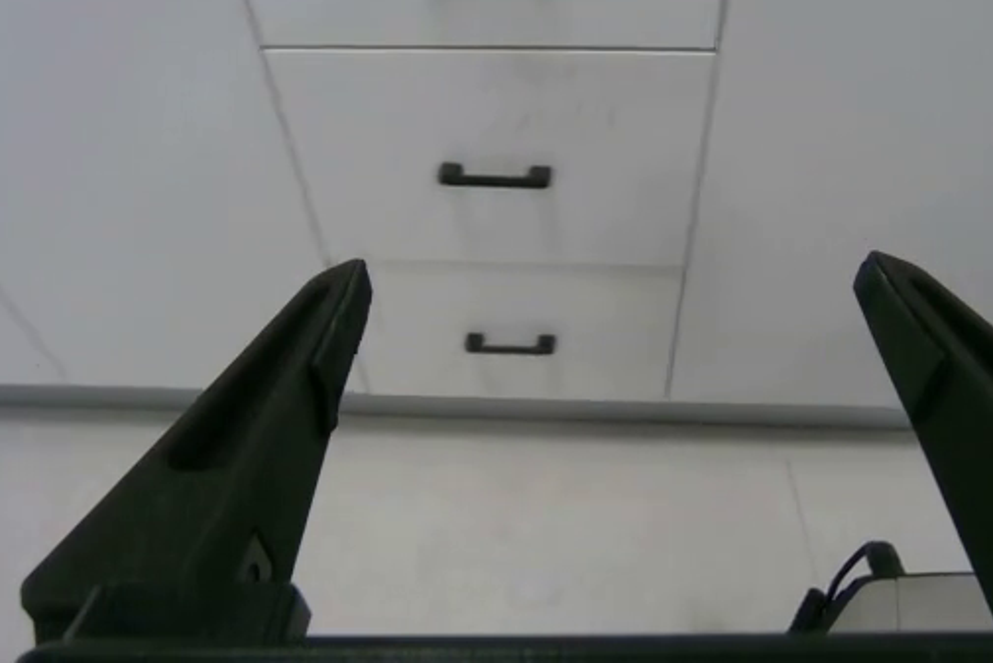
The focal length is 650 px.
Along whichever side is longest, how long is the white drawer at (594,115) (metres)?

0.358 m end to end.

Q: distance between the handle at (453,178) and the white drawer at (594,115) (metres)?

~0.135 m

